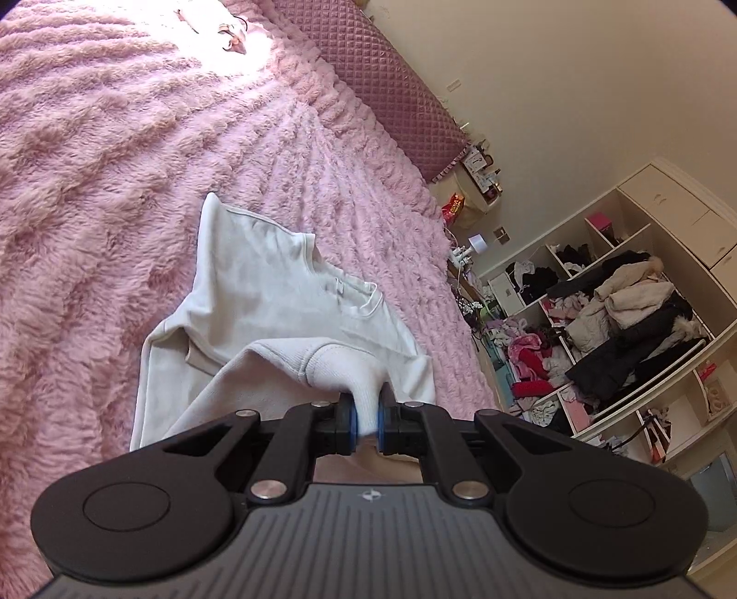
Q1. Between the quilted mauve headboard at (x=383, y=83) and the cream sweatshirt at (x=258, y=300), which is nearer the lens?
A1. The cream sweatshirt

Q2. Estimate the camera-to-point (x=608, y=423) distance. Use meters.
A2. 1.64 m

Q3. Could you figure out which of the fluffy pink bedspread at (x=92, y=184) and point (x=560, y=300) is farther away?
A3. Point (x=560, y=300)

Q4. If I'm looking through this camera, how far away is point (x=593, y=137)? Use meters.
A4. 2.03 m

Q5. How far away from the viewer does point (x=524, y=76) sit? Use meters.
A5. 1.77 m

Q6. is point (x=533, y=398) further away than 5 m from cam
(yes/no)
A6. No

